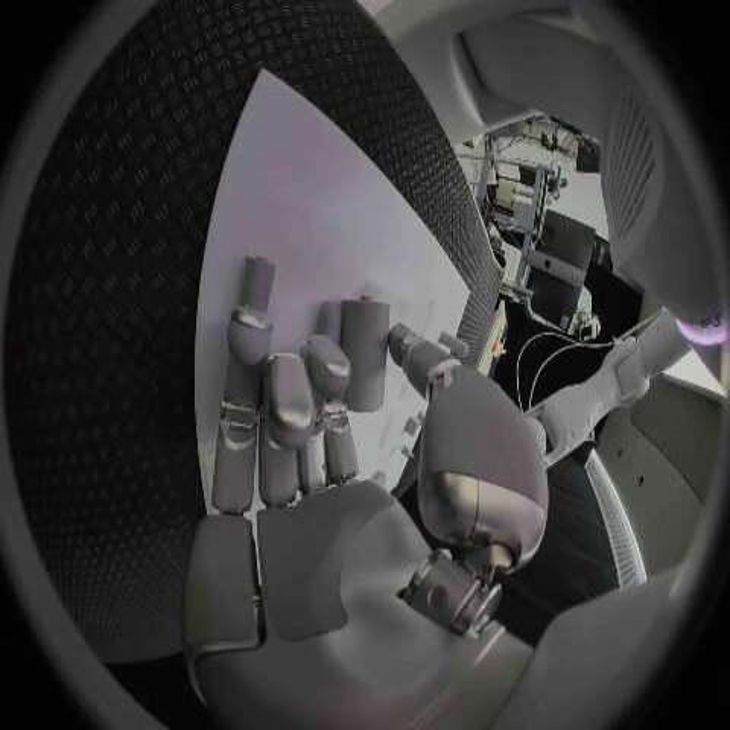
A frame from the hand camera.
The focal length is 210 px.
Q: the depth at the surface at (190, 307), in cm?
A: 7.5 cm
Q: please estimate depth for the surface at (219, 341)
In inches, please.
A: 3.5 in
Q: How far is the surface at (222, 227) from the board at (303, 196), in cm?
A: 4.3 cm
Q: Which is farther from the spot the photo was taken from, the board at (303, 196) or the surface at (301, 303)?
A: the surface at (301, 303)
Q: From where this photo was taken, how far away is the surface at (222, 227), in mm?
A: 71 mm
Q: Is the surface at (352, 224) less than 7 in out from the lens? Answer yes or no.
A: yes
